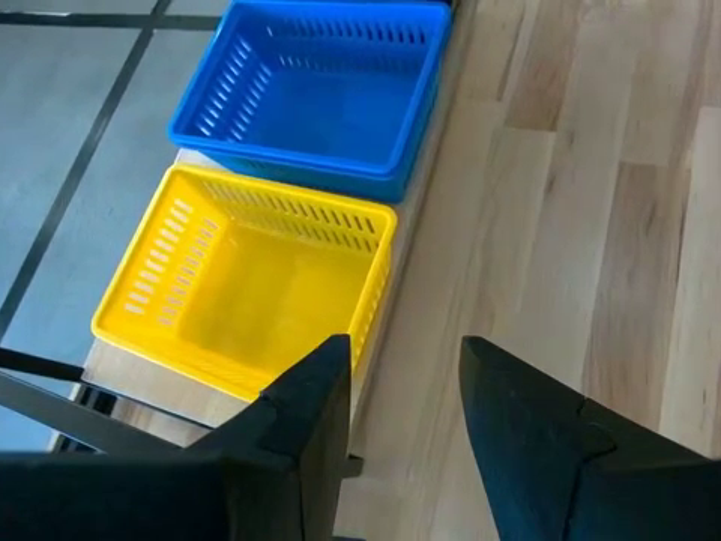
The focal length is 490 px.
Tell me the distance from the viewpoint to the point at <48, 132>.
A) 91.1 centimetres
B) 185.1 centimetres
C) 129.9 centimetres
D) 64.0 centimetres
B
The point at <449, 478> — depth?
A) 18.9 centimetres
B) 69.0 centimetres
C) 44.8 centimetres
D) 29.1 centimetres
D
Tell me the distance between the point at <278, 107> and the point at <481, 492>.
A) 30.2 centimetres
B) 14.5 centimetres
A
